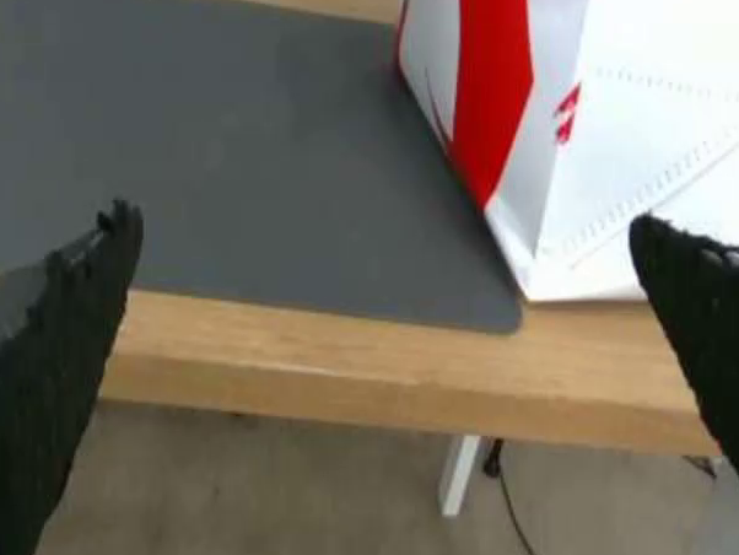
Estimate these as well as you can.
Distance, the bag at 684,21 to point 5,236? Approx. 325 mm.
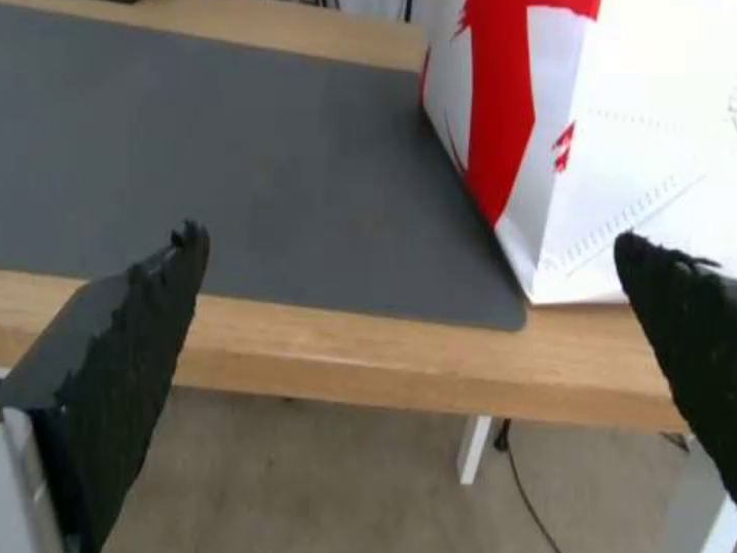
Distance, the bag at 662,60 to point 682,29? Approx. 14 mm.
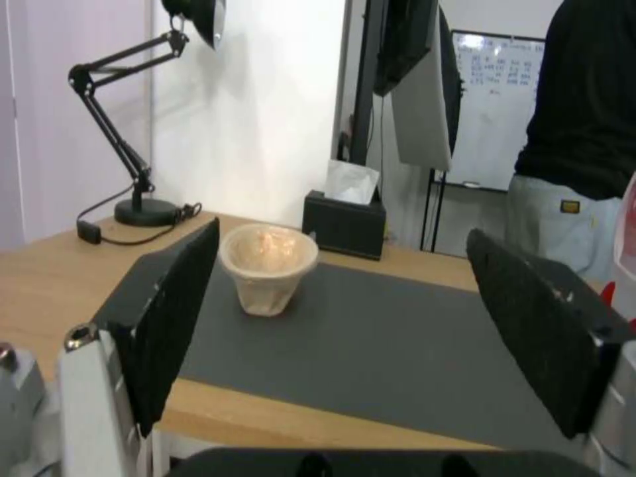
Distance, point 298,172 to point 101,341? Approx. 863 mm.
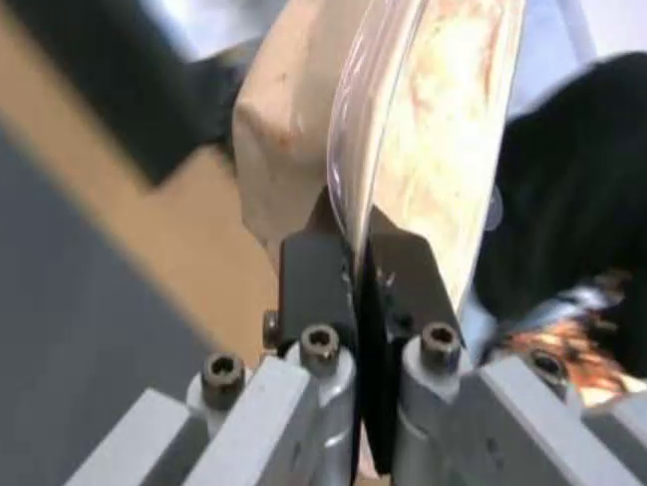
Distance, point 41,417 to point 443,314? Approx. 292 mm.
